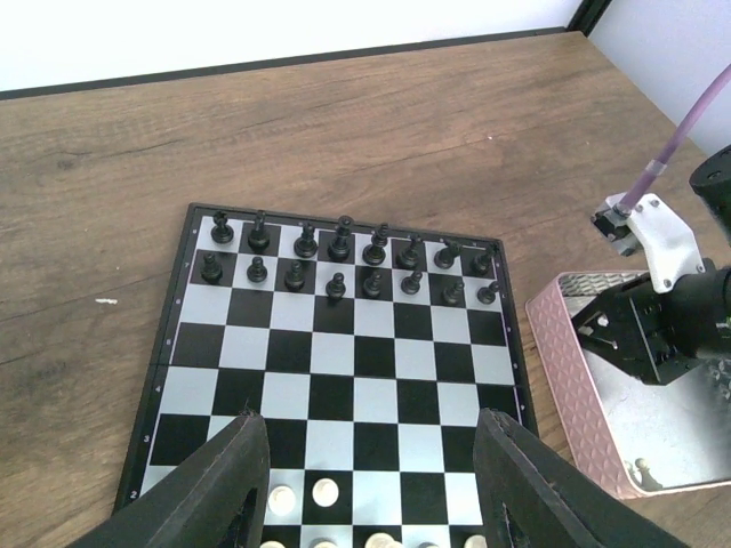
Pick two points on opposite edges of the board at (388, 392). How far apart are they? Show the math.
True span ≈ 27.9 cm
Opposite edges: (150, 361), (532, 412)
Apparent span = √((532 - 150)² + (412 - 361)²) = 385 px
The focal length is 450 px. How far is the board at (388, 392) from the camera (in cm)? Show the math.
Depth = focal length × true span / apparent span = 450 × 27.9 / 385 = 32.6 cm
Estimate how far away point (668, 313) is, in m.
0.297
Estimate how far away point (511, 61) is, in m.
0.614
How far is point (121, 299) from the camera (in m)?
0.335
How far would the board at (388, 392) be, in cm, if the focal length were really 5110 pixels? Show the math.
Depth = focal length × true span / apparent span = 5110 × 27.9 / 385 = 370.3 cm
